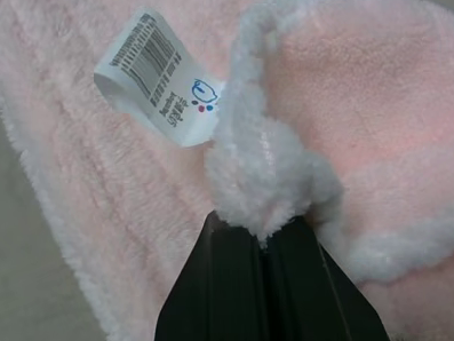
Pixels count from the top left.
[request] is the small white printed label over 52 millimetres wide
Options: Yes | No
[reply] No
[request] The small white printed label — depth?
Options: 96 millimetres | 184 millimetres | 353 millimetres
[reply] 96 millimetres
